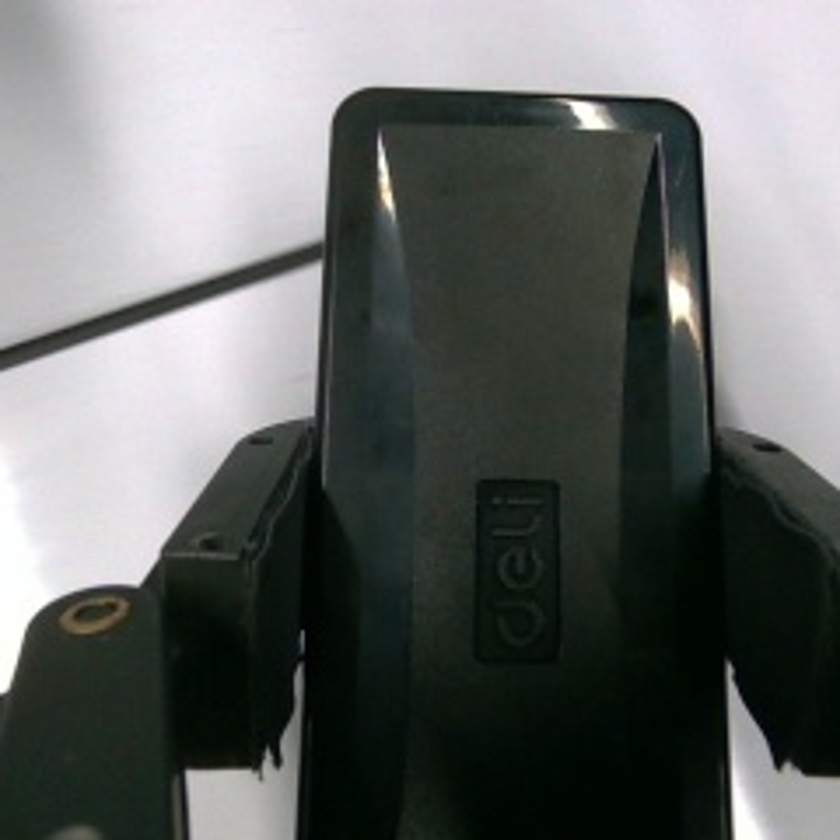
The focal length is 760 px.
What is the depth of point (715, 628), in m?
0.076
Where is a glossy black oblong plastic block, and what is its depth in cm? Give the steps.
Location: (516, 673)
Edge pixels: (320, 465), (712, 465)
Apparent size = 712 - 320 = 392 px
Physical size ≈ 4.1 cm
Depth = focal length × physical size / apparent size = 760 × 4.1 / 392 = 7.9 cm
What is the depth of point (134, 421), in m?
0.117
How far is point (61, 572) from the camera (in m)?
0.111
